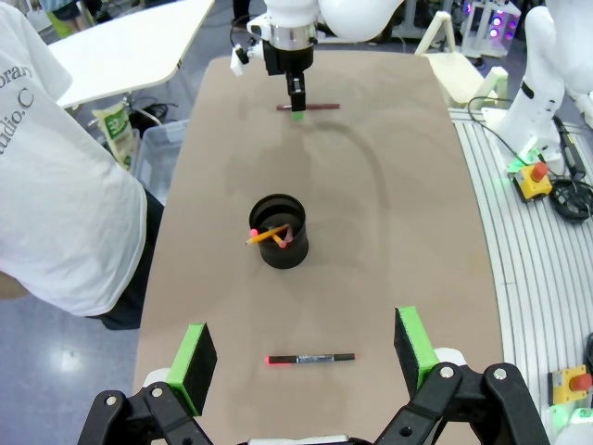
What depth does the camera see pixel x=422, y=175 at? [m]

0.616 m.

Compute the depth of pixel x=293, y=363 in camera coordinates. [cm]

47.9 cm.

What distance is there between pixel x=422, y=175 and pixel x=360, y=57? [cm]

40.1 cm.

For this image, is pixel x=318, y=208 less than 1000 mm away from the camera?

Yep.

